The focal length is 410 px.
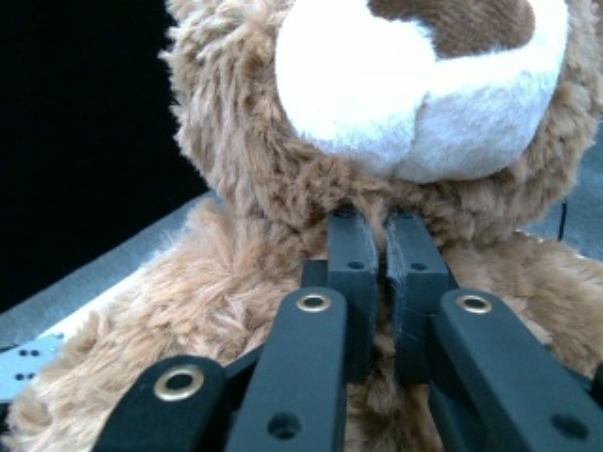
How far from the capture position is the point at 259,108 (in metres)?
0.092

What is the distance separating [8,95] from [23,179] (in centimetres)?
22.4

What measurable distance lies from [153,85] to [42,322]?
30.92 inches

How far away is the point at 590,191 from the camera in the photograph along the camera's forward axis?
1.317m

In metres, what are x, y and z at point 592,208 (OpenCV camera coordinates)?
(0.957, -0.059, 1.260)

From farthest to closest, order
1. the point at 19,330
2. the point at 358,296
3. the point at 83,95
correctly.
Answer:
1. the point at 19,330
2. the point at 83,95
3. the point at 358,296

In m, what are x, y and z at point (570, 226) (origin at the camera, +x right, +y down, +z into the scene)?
(0.850, 0.003, 1.222)

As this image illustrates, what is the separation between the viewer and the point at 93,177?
1.244 meters

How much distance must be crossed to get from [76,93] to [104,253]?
547mm

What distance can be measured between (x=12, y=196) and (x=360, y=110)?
130.5 cm

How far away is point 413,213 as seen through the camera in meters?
0.104

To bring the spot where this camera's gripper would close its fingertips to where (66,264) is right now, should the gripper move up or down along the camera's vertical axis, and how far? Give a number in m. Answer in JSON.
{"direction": "down", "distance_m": 0.115}

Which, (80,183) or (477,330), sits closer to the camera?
(477,330)

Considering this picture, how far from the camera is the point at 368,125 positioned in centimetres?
8.5

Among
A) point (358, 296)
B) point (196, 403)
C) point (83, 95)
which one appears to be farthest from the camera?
point (83, 95)

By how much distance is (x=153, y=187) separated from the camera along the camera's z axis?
139.4cm

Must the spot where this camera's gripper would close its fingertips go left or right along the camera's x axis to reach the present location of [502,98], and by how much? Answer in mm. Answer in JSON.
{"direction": "right", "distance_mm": 24}

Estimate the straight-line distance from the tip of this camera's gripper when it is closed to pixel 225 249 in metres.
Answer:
0.042

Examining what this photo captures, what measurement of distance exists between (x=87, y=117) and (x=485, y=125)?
49.16 inches

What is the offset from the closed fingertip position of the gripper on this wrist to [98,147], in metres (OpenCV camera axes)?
(-0.586, -0.228, 1.093)

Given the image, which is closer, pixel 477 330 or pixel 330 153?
pixel 477 330

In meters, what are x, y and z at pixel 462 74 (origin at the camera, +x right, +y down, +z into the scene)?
(0.033, -0.031, 0.081)

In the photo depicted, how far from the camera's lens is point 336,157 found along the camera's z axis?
9.3 centimetres

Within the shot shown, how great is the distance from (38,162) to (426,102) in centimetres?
127.6

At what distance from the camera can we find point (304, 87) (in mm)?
86

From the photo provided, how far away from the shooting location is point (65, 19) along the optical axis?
991 millimetres
